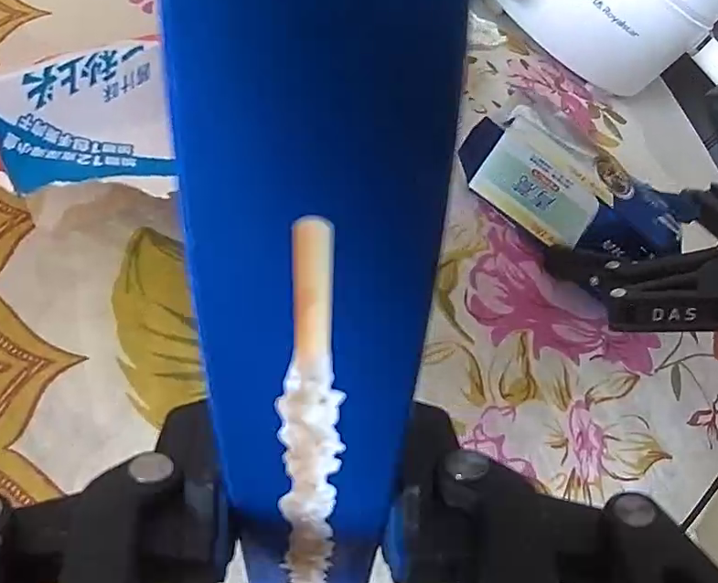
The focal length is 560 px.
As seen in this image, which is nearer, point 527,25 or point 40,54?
point 40,54

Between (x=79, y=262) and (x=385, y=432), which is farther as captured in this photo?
(x=79, y=262)

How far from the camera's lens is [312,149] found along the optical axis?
0.153 ft

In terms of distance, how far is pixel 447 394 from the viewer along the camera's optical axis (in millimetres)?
247

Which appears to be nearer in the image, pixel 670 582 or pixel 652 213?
pixel 670 582

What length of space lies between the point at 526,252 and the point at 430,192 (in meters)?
0.27

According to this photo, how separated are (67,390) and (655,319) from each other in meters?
0.24

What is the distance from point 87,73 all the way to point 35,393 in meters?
0.11

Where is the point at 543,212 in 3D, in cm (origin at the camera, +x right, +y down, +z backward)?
(10.0, -4.0, -28.9)

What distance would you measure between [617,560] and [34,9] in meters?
0.31

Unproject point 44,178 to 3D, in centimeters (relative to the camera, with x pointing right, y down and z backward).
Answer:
(-9.9, -3.4, -15.6)

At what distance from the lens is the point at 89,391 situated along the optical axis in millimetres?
178

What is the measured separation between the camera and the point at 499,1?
0.40 meters

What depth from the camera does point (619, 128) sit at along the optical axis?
43.2cm

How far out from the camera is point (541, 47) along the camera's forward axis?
1.397ft

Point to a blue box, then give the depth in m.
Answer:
(312, 27), 0.040 m

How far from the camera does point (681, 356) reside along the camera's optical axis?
1.117 feet

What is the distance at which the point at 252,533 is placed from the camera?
8.8cm
